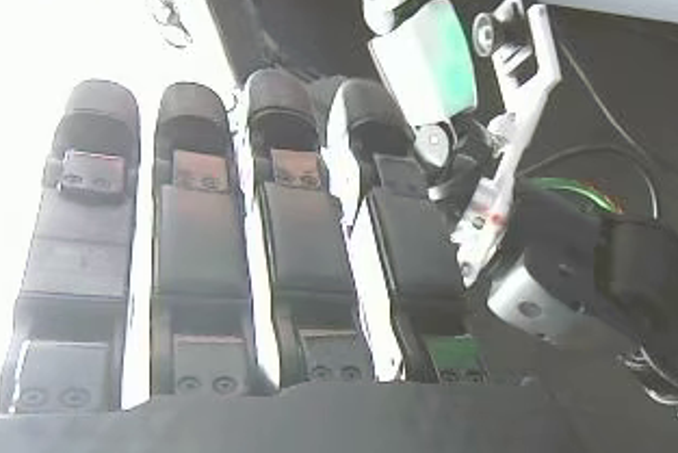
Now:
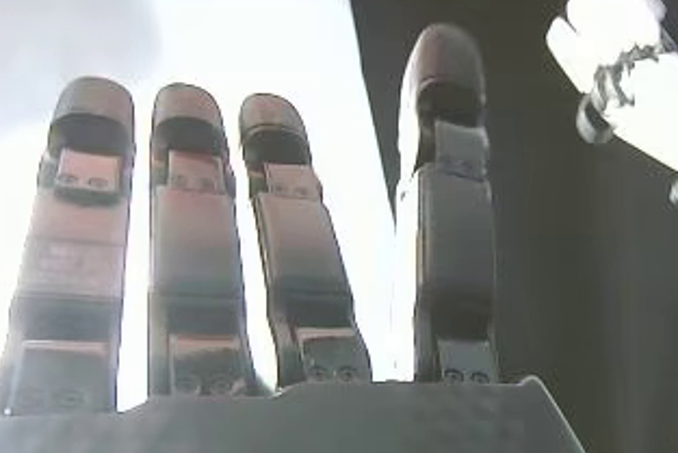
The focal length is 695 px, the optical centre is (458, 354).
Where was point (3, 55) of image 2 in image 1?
out of view
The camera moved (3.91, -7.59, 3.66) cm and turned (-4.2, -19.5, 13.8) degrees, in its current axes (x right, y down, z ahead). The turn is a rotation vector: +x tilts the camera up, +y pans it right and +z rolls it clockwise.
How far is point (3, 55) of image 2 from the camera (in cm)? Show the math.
Match in image 1: out of view, so can't triangulate
Estimated depth ~ 42.6 cm
